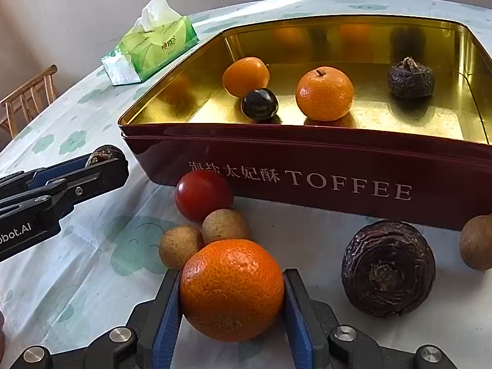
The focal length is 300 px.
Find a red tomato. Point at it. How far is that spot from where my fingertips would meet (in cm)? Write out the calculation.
Where the fingertips would meet: pixel (234, 284), depth: about 12.9 cm
Red tomato: pixel (203, 192), depth: about 15.1 cm
Forward = object depth - fingertip depth = 15.1 - 12.9 = 2.2 cm
Right of the fingertips: about -1.6 cm
Down from the fingertips: about -4.1 cm
Total distance = sqrt(forward^2 + right^2 + down^2) = sqrt(2.2^2 + (-1.6)^2 + (-4.1)^2) = 4.9 cm
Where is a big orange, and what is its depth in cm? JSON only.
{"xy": [232, 286], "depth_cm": 9.8}
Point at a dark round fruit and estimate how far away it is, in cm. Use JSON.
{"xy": [388, 265], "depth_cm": 9.4}
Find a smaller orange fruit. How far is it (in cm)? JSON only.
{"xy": [246, 74], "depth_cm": 22.9}
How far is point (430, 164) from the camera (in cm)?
9.7
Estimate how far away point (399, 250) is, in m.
0.091
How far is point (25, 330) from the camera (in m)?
0.155
